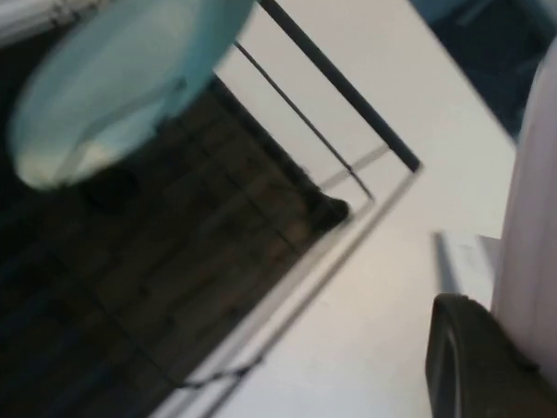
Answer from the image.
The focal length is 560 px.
Q1. Estimate the distance that separates the surface at <37, 380> and the surface at <496, 370>. Give it in centimeters. Digits only.
A1. 32.9

Q2. Taking the surface at <496, 370> as the reference, how far behind it is the surface at <21, 365> in depth? Give it in centimeters. Digits only.
A2. 26.5

Q3. Please identify which of the surface at <37, 380> and the surface at <460, 397> is nearest the camera.
A3. surface at <460, 397>

Q4. Tell me if the surface at <275, 256> is beyond 20 cm from the camera.
A4. Yes.

